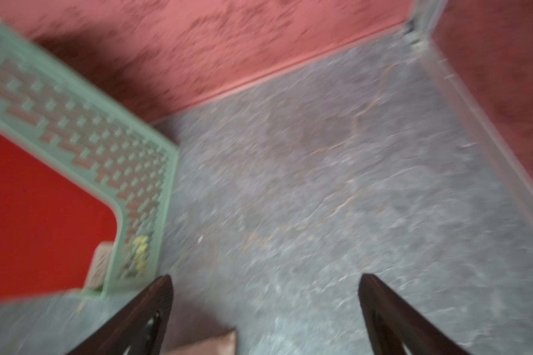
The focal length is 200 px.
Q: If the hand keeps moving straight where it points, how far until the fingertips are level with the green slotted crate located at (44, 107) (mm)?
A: Around 169 millimeters to go.
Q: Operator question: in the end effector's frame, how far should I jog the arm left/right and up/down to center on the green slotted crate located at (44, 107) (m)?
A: The gripper should go 0.251 meters to the left and 0.049 meters up.
